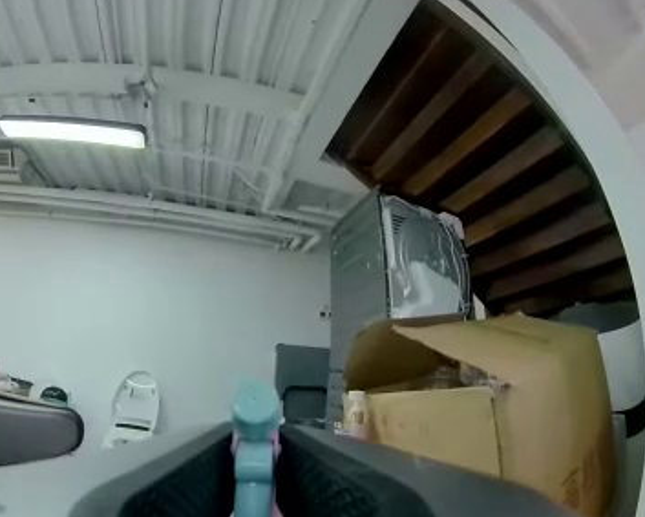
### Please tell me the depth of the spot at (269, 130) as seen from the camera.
approximately 6.7 ft

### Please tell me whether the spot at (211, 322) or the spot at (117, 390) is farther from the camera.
the spot at (211, 322)

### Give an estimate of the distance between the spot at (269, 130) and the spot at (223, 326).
approximately 6.0 ft

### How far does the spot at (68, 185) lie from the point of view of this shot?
approximately 7.4 ft

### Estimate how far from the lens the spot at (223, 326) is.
approximately 8.3 ft

